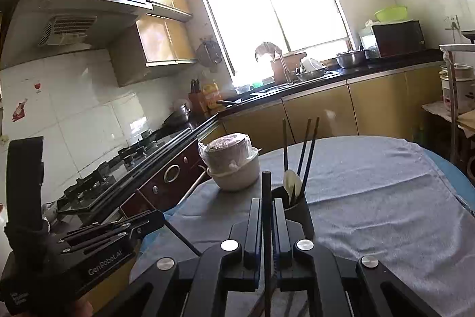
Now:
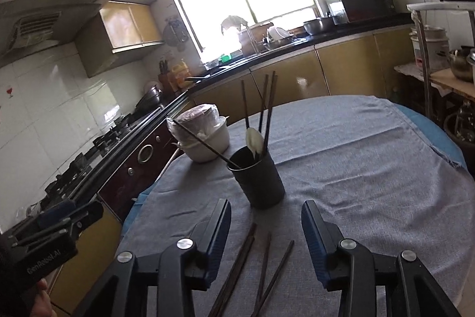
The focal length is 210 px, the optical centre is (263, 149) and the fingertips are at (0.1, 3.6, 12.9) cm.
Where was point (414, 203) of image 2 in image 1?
[436, 253]
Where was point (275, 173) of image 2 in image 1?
[308, 216]
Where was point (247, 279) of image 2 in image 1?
[271, 315]
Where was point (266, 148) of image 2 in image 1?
[303, 192]
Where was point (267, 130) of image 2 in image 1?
[306, 174]
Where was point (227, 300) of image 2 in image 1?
out of view
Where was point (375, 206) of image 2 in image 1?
[400, 254]
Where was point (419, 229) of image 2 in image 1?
[438, 278]
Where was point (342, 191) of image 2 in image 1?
[370, 237]
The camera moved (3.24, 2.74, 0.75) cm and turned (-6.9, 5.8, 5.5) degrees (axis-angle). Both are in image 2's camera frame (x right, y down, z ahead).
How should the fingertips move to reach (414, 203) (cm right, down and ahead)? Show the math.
Same point in image 1: (436, 253)
Lens distortion: too large to triangulate
Depth by eye ≈ 25.4 cm
Right of the camera ≈ 23.4 cm
Down from the camera ≈ 8.4 cm
Offset = (right, down, depth) - fingertips = (23.4, 8.4, 25.4) - (0.1, 3.6, 12.9) = (23.3, 4.8, 12.5) cm
If I closed now, would that point be between the fingertips? no
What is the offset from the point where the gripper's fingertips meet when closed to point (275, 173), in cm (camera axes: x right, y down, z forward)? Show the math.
Same point in image 1: (308, 216)
Lens distortion: too large to triangulate
Depth by eye ≈ 37.4 cm
Right of the camera = (x - centre x) · depth / focal length = (275 - 263) · 37.4 / 210 = 2.1 cm
Down from the camera = (y - centre y) · depth / focal length = (173 - 149) · 37.4 / 210 = 4.3 cm
Offset = (right, down, depth) - fingertips = (2.1, 4.3, 37.4) - (0.1, 3.6, 12.9) = (2.0, 0.7, 24.5) cm
If I closed now, would that point be between the fingertips? no
